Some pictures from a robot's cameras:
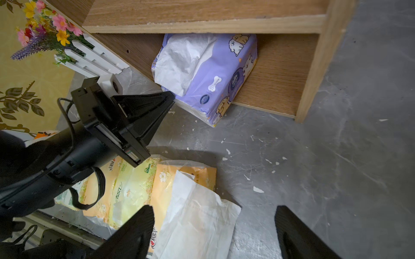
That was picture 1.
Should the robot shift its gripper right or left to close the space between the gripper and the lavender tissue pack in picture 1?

Left.

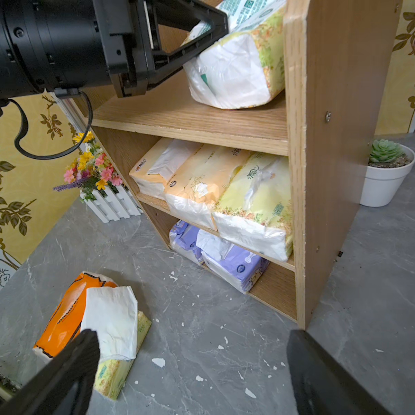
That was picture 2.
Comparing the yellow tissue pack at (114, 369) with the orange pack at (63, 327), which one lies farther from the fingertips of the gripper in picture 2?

The orange pack.

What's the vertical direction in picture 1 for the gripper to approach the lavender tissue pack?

Up.

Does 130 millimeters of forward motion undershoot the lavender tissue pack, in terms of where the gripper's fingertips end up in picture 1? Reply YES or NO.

YES.

